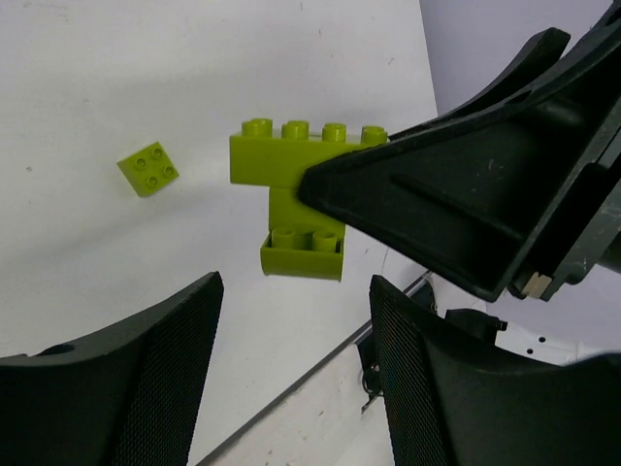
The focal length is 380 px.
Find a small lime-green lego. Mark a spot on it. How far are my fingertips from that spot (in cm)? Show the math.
Where the fingertips would meet: pixel (293, 280), depth ≈ 14.9 cm
Small lime-green lego: pixel (149, 170), depth ≈ 29.2 cm
Forward = object depth - fingertip depth = 29.2 - 14.9 = 14.3 cm
Right of the fingertips ≈ -11.7 cm
Down from the fingertips ≈ -6.8 cm
Straight-line distance = sqrt(forward^2 + right^2 + down^2) = sqrt(14.3^2 + (-11.7)^2 + (-6.8)^2) = 19.7 cm
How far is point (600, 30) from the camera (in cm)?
11.0
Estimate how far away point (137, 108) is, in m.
0.30
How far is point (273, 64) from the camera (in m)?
0.40
